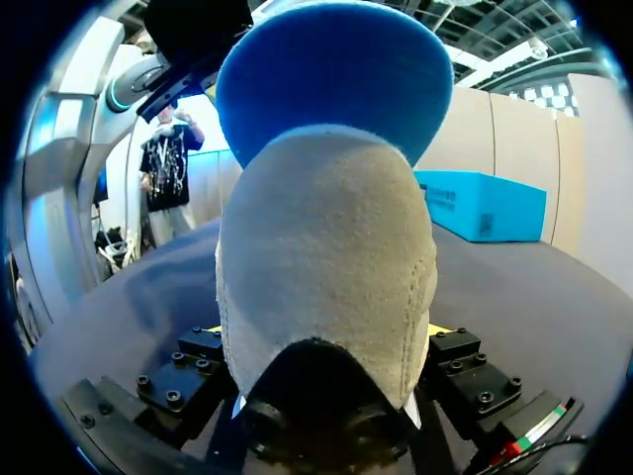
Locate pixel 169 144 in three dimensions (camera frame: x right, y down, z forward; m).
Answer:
(-1.149, -0.704, 1.033)

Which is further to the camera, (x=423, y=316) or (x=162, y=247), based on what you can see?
(x=162, y=247)

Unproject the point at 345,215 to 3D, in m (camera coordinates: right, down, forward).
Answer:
(0.004, -0.007, 0.054)

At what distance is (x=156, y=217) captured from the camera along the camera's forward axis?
3.666 feet

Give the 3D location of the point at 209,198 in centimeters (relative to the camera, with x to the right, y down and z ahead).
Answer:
(-126.1, -46.8, 187.4)

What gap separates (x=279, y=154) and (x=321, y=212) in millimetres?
22

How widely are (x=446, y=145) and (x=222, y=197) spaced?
2.219 m

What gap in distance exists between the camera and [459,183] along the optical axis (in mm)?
378

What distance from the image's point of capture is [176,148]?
1.094 metres

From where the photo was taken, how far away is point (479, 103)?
125.2cm

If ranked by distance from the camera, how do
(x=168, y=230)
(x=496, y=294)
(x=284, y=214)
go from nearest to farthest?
(x=284, y=214) < (x=496, y=294) < (x=168, y=230)

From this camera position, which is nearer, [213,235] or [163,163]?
[213,235]

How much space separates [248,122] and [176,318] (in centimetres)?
18.0

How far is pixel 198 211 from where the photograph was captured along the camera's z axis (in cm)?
188.1

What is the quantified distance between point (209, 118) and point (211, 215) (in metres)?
1.025

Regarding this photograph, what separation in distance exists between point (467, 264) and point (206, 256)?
15.75 inches

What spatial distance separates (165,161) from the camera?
1.055 meters

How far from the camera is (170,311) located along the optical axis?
154 millimetres

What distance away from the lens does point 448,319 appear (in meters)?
0.154

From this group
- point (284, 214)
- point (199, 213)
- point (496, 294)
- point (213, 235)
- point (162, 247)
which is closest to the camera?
point (284, 214)

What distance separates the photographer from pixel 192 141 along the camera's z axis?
1182 millimetres

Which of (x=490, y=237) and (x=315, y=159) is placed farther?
(x=490, y=237)

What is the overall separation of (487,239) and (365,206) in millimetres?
435
